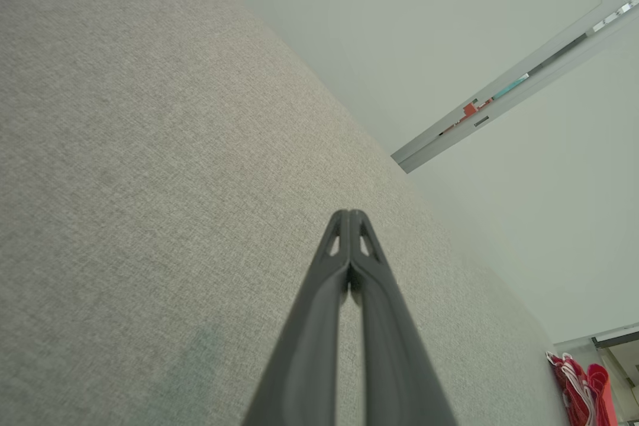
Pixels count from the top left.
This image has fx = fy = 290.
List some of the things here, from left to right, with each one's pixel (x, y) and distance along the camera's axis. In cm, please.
white sliding door: [399, 67]; 66.4 cm
red fabric bag: [587, 397]; 44.1 cm

